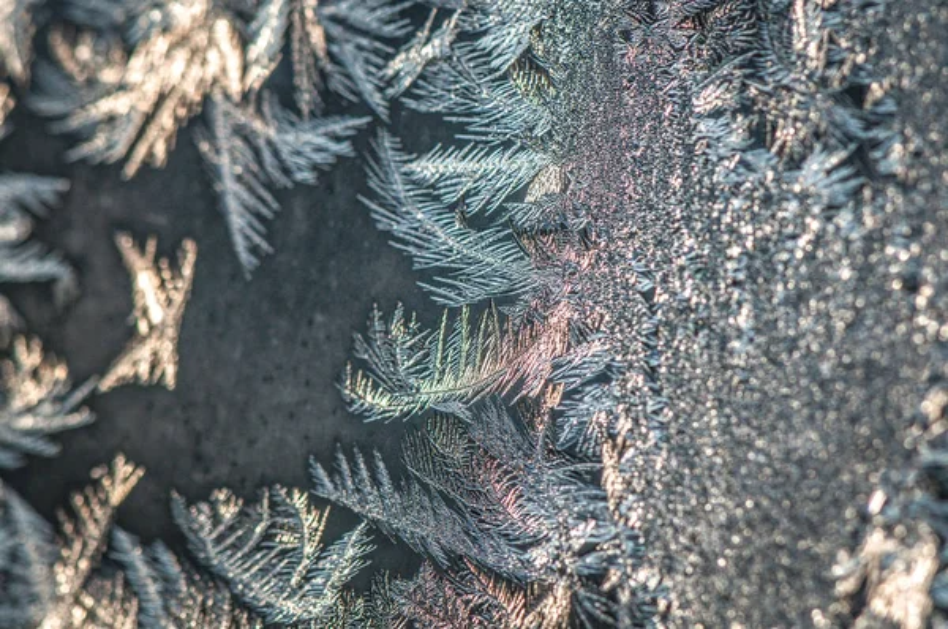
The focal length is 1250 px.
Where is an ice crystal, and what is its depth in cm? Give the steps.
Position in the image: (447, 364)
Endpoints: (345, 378), (566, 346)
Span in pixels = √((566 − 345)² + (378 − 346)²) = 223 px
Physical span ≈ 1.6 cm
Depth = focal length × physical span ÷ span in pixels = 1250 × 1.6 ÷ 223 = 9.0 cm
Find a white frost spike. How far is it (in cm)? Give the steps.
Position in the image: (274, 552)
Endpoints: (173, 508), (345, 583)
Span in pixels = √((345 − 173)² + (583 − 508)²) = 188 px
Physical span ≈ 1.2 cm
Depth = focal length × physical span ÷ span in pixels = 1250 × 1.2 ÷ 188 = 8.0 cm
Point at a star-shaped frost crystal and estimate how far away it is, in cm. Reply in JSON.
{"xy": [154, 313], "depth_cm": 7.1}
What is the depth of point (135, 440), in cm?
7.2
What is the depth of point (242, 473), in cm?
7.7
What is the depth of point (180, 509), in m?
0.074
